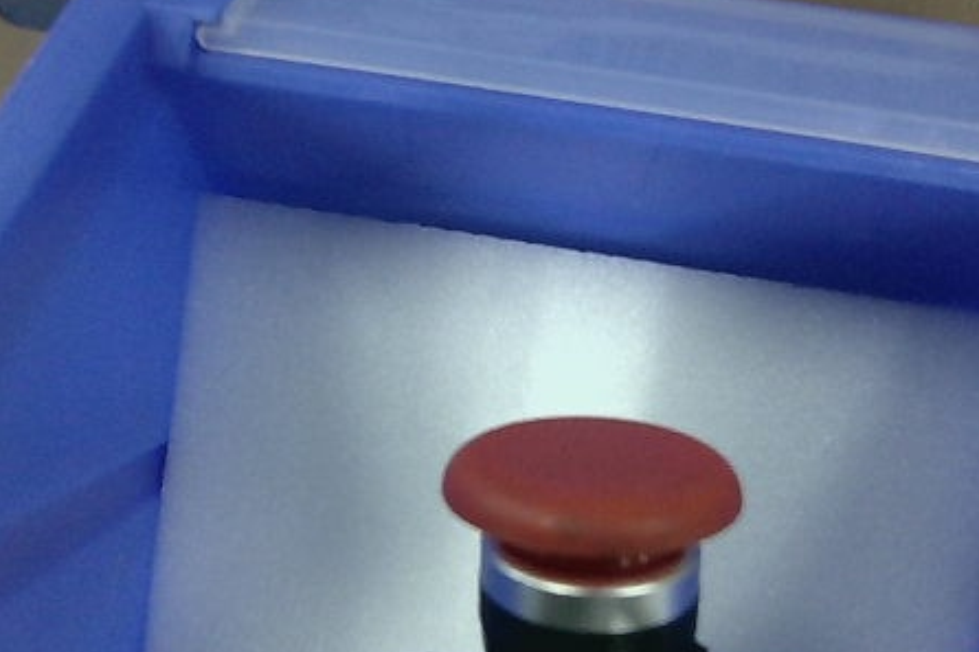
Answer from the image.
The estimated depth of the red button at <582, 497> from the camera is 13.1 centimetres.
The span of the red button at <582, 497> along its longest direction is 3.9 centimetres.
